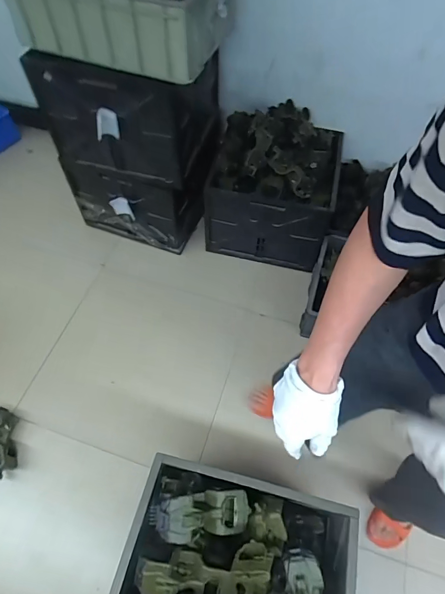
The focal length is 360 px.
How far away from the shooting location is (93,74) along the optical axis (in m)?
0.93

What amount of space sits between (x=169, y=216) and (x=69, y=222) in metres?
0.45

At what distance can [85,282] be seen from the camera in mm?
1420

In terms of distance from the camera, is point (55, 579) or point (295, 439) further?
point (55, 579)

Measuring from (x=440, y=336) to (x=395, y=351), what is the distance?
3.48 inches

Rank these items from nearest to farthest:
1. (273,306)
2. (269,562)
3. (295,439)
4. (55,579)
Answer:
(295,439), (269,562), (55,579), (273,306)

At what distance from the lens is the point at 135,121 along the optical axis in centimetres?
100.4

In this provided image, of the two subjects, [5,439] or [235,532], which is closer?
[235,532]

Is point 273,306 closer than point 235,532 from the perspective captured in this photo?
No

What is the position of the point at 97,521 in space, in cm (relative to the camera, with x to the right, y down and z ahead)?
(-34.5, 61.6, 100.2)

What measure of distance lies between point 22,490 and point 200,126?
4.014 ft

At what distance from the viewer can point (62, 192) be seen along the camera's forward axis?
169.0 centimetres

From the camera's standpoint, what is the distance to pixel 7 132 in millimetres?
1552

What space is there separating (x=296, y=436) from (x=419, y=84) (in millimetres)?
1329

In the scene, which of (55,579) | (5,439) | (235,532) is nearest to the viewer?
(235,532)

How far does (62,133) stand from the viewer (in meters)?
1.08

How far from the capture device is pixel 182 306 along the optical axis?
133.6 cm

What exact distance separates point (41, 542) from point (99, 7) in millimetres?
1323

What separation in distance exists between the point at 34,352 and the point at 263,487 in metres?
0.95

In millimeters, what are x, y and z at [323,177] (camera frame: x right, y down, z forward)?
(327, -386, 1181)

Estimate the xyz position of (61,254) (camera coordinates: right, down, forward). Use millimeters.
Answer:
(-628, -164, 1419)

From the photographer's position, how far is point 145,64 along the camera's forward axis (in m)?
0.87

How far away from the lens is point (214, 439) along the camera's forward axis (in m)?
1.12
